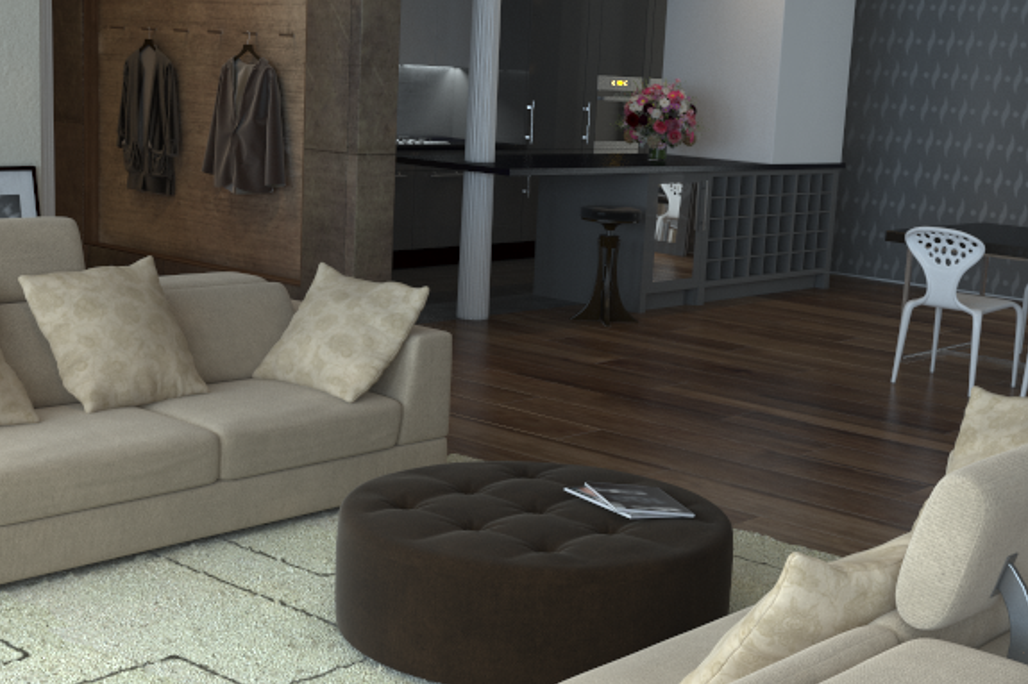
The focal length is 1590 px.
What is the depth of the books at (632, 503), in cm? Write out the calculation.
Edge pixels: (584, 486), (694, 518)
True size ≈ 30.9 cm
Size in pixels = √((694 - 584)² + (518 - 486)²) = 115 px
Depth = focal length × true size / size in pixels = 1590 × 30.9 / 115 = 427.2 cm
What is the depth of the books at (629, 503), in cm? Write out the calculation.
Edge pixels: (564, 489), (694, 518)
True size ≈ 35.8 cm
Size in pixels = √((694 - 564)² + (518 - 489)²) = 133 px
Depth = focal length × true size / size in pixels = 1590 × 35.8 / 133 = 428.0 cm
